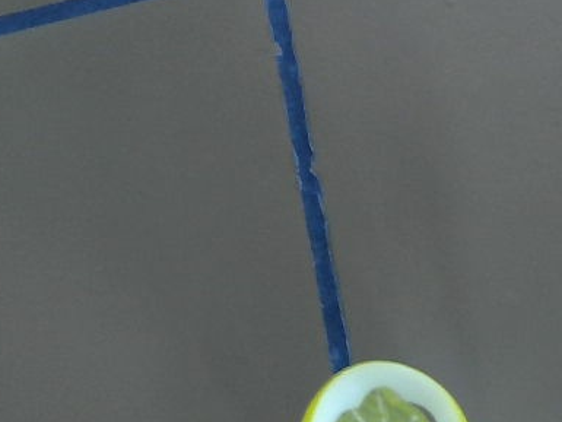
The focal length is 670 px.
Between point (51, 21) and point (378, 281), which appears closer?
point (378, 281)

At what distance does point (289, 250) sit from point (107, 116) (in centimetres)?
11.0

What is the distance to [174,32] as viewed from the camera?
32.4 centimetres

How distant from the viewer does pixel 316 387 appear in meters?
0.306

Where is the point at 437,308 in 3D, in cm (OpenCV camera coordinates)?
(6.8, 4.3, 29.5)

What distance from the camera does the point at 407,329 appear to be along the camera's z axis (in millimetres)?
298

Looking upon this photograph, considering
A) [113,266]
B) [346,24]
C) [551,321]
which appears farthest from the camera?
[113,266]

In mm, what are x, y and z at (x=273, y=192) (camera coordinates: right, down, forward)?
(-3, -9, 312)

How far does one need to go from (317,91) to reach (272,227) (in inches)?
2.60

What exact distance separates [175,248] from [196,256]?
0.034 feet

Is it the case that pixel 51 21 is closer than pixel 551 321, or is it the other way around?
pixel 551 321

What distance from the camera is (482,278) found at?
292 mm

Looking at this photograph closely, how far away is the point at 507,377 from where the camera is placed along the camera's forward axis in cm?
28.9

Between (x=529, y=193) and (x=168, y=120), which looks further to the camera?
(x=168, y=120)

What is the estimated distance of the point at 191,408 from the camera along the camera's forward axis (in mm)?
317

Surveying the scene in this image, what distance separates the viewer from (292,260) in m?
0.309

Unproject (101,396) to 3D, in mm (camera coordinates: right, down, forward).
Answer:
(-82, 85, 327)

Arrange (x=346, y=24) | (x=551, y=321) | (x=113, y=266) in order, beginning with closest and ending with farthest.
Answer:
(x=551, y=321)
(x=346, y=24)
(x=113, y=266)

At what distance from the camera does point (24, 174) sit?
0.338 m

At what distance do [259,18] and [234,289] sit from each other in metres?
0.127

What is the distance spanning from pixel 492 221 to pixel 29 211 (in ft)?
0.716

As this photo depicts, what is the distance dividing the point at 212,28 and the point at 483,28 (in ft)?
0.417

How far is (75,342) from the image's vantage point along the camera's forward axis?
0.330 meters
